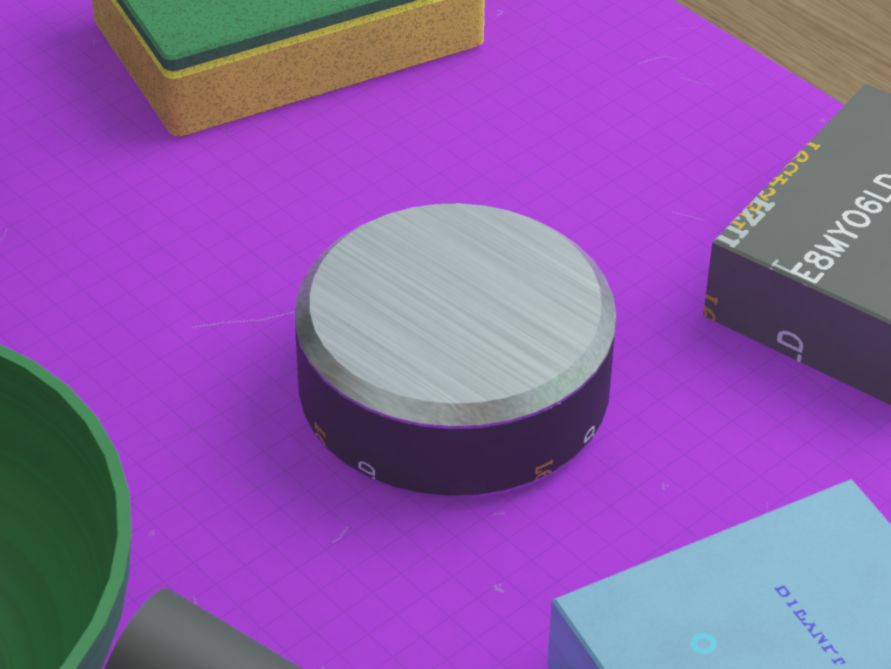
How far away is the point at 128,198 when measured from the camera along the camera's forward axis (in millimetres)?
657

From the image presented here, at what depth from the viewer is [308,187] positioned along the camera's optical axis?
0.66 m

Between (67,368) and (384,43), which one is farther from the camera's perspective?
(384,43)

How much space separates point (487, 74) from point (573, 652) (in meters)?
0.25

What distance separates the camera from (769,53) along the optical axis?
1.74m

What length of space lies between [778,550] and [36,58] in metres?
0.31

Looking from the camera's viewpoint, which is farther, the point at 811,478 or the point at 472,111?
the point at 472,111

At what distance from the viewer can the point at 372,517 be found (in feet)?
1.86

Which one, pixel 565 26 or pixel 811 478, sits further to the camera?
pixel 565 26

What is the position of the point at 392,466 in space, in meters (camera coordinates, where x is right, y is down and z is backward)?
(-0.014, 0.034, -0.562)

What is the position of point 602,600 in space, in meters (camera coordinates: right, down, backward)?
(0.037, 0.063, -0.514)

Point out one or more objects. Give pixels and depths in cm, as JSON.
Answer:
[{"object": "can", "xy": [454, 350], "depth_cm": 56.1}]

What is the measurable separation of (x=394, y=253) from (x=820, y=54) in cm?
120.5

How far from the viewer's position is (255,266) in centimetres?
63.6

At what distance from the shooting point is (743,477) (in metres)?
0.58

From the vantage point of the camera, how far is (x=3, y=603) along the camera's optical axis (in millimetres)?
532

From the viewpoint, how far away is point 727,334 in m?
0.62

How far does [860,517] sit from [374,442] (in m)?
0.12
